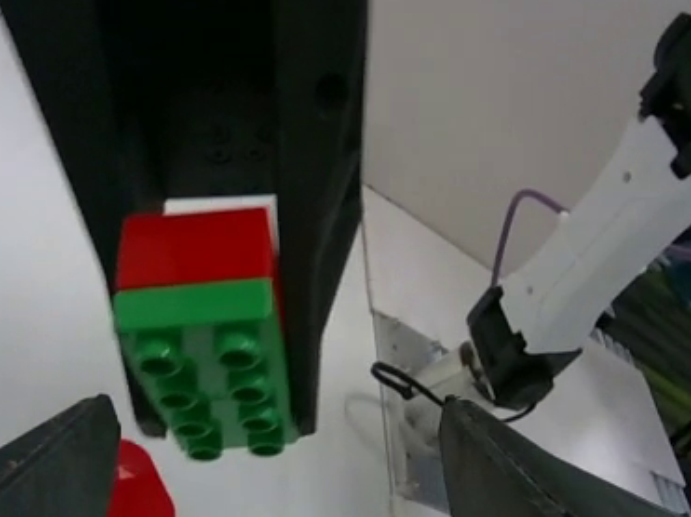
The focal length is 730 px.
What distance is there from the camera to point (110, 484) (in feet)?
0.468

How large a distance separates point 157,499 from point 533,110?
596mm

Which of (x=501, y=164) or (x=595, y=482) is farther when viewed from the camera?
(x=501, y=164)

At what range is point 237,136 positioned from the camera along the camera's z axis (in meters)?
0.206

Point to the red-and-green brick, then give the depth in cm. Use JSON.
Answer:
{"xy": [203, 344], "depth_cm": 14.7}

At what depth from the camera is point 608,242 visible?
0.478 meters

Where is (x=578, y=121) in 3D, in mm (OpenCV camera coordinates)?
(254, -148, 829)

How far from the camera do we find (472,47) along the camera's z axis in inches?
29.76

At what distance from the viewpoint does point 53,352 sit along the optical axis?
17.62 inches

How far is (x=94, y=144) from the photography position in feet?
0.536

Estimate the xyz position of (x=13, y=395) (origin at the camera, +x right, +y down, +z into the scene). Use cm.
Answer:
(-19.4, 8.0, 41.1)

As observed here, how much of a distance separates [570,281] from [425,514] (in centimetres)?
23.3

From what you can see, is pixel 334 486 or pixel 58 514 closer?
pixel 58 514

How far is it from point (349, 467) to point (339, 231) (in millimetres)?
413

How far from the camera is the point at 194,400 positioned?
15.7cm

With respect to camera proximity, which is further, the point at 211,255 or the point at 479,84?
the point at 479,84

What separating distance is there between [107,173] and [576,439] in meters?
0.824

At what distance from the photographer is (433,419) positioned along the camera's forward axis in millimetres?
644
